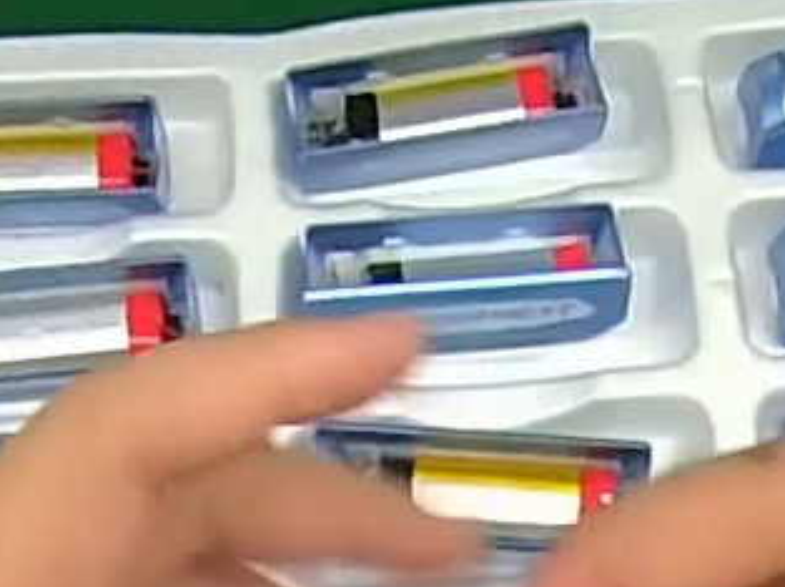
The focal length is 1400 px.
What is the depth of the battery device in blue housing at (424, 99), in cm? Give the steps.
Edge pixels: (279, 137), (600, 81)
Physical size ≈ 8.4 cm
Size in pixels = √((600 - 279)² + (137 - 81)²) = 326 px
Depth = focal length × physical size / size in pixels = 1400 × 8.4 / 326 = 36.1 cm
